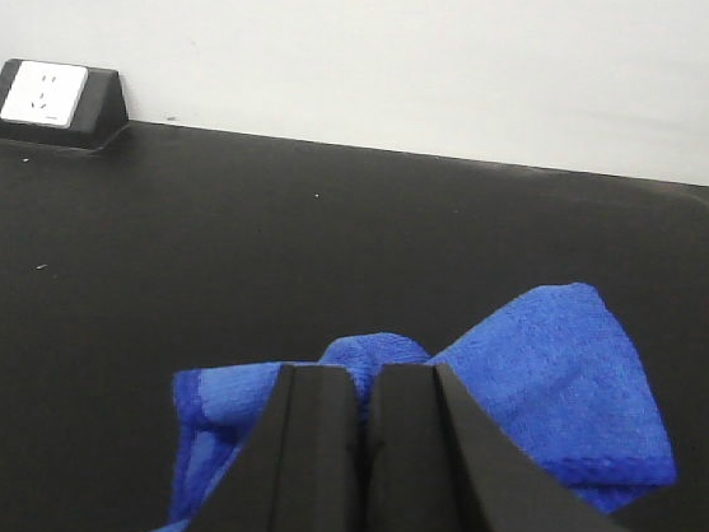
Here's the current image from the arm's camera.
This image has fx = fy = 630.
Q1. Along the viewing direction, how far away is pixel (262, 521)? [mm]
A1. Around 76 millimeters

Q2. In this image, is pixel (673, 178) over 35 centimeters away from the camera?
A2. Yes

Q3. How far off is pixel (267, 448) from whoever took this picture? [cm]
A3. Around 9.2 centimeters

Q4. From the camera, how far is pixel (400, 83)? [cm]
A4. Around 74.8 centimeters

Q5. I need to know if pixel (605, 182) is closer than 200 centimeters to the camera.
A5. Yes

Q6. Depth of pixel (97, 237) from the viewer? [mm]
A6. Around 631 millimeters

